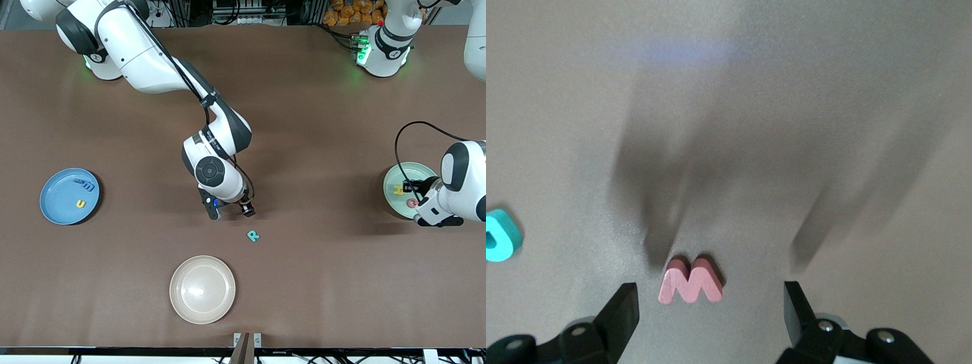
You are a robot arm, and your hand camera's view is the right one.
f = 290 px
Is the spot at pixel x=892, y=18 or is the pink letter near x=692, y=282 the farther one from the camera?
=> The pink letter near x=692, y=282, it's more distant.
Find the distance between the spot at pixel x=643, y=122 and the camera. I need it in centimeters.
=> Approximately 13.8 cm.
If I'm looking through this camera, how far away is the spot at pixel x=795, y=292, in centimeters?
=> Close to 13.7 cm.
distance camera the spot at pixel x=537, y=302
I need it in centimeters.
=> I'd say 17.4 cm.
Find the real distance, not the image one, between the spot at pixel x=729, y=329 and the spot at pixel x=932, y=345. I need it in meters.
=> Around 0.133 m, point to point.
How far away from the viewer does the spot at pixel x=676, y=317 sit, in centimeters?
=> About 17.9 cm.
